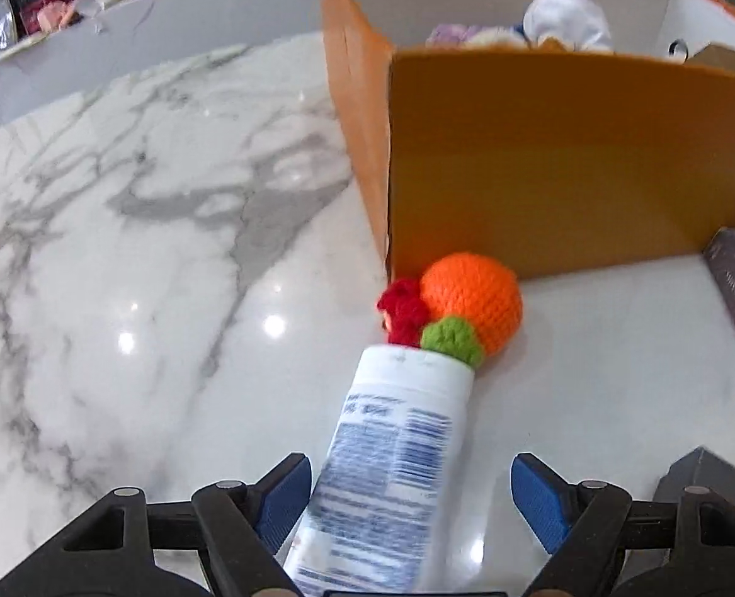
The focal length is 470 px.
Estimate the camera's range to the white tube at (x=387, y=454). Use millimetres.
about 144 mm
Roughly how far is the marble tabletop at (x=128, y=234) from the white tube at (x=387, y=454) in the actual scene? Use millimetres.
about 203 mm
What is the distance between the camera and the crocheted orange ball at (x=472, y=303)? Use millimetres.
about 161 mm
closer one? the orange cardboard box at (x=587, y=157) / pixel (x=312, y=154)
the orange cardboard box at (x=587, y=157)
